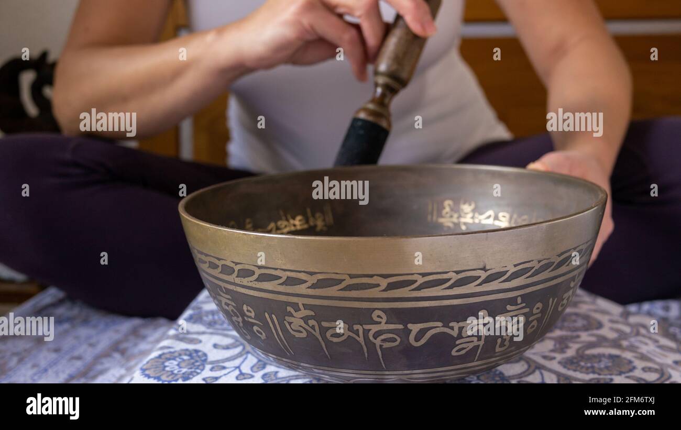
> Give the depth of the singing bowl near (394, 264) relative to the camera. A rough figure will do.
49 centimetres
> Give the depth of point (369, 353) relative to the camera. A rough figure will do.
51 centimetres
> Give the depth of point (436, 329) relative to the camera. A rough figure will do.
51 centimetres
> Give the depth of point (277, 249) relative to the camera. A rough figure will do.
51 centimetres
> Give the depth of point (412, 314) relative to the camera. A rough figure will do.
50 centimetres
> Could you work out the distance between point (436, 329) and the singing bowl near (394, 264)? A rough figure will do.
4 centimetres
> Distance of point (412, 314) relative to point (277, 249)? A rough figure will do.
8 centimetres
